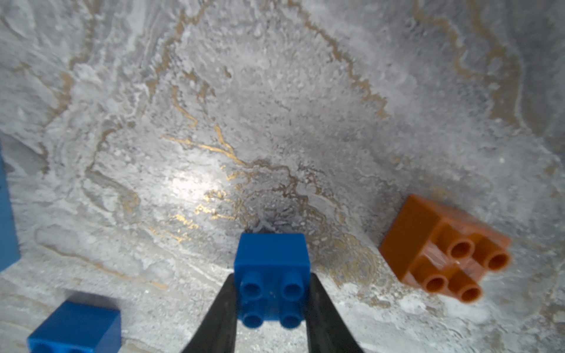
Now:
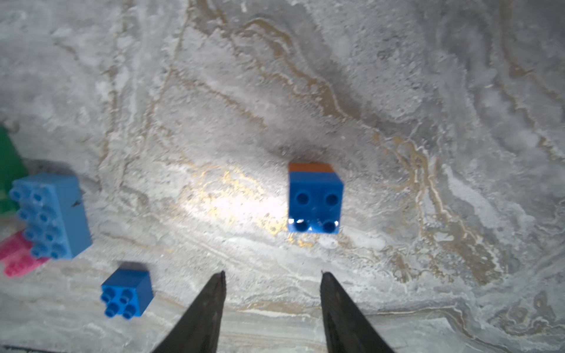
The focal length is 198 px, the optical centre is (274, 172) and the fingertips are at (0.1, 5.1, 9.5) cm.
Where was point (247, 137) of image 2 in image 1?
[347, 128]
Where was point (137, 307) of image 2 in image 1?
out of view
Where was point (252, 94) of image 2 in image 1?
[383, 50]
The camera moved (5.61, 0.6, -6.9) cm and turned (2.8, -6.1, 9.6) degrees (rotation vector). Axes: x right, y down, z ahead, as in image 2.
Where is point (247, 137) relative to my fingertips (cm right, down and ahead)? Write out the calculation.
In image 1: (347, 128)
Lens distortion: small
With the camera's turn undone = (347, 128) rotated by (-2.8, 6.1, -9.6) degrees = (363, 123)
Parallax in x = 363 - 247 = 116 px
Pixels from centre = 363 - 274 = 89 px
Depth = (focal length · move right - pixels from centre · move ahead) / parallax = (198 · 5.61 - 89 · (-6.9)) / 116 = (1110.78 - (-614.1)) / 116 = 1724.88 / 116 = 14.9 cm
Right of the camera ≈ -2.0 cm
Down from the camera ≈ -2.4 cm
Offset = (right, down, depth) - fingertips = (-2.0, -2.4, 14.9) - (0.1, 5.1, 9.5) = (-2.1, -7.5, 5.4) cm
If I closed now, would that point be between the fingertips? no
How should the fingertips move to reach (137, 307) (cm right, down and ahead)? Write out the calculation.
In image 1: out of view, so can't triangulate
Depth by eye ≈ 17.6 cm
Right of the camera ≈ -12.1 cm
Down from the camera ≈ 11.2 cm
Offset = (right, down, depth) - fingertips = (-12.1, 11.2, 17.6) - (0.1, 5.1, 9.5) = (-12.2, 6.1, 8.1) cm
If I closed now, would that point be between the fingertips? no
